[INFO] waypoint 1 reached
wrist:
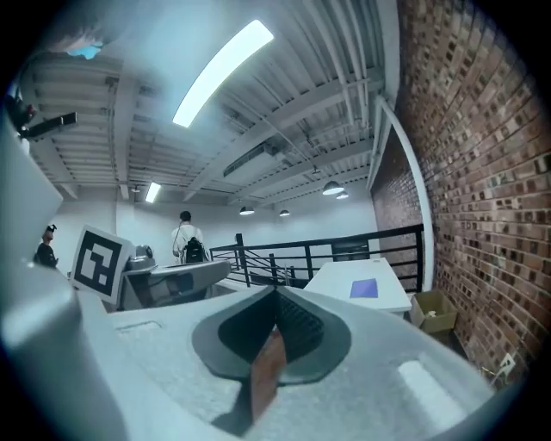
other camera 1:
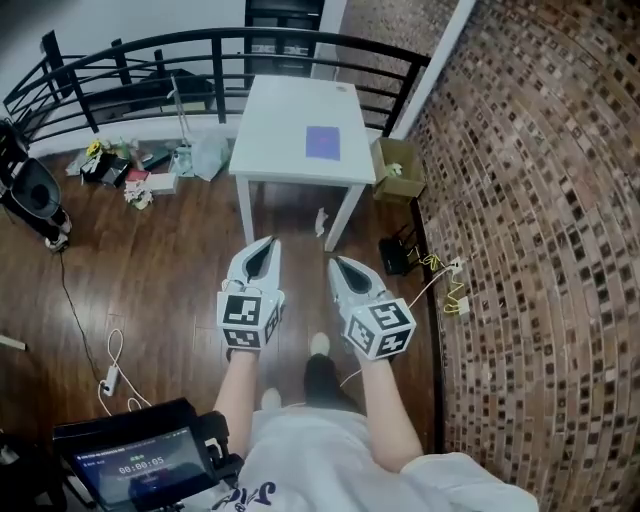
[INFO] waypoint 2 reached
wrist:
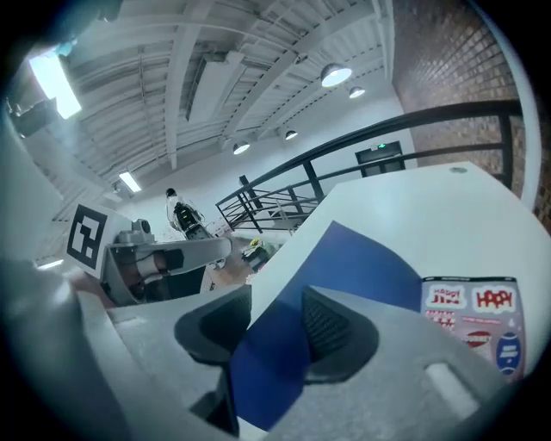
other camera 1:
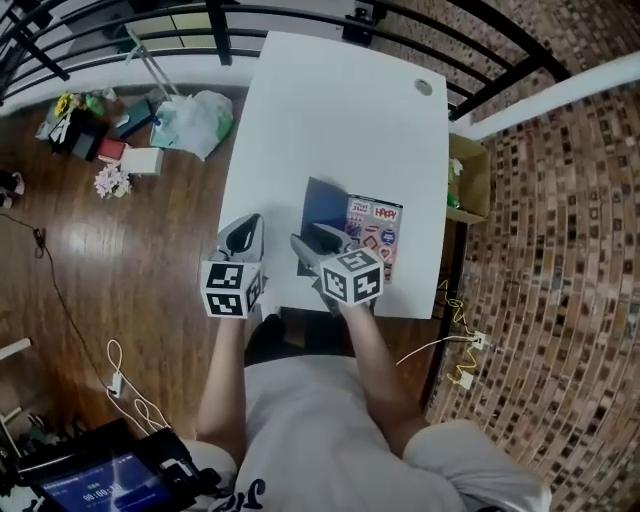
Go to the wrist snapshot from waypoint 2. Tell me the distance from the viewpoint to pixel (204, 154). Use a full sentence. Measured from the camera, pixel (204, 154) is 399 centimetres away.
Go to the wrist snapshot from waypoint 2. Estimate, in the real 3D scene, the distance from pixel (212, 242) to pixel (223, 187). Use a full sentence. From pixel (212, 242) to pixel (223, 187) it is 494 centimetres.
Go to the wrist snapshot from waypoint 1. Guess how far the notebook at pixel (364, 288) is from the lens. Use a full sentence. Measured from the camera, the notebook at pixel (364, 288) is 64 centimetres away.
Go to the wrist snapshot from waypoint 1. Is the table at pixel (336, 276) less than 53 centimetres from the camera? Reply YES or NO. NO
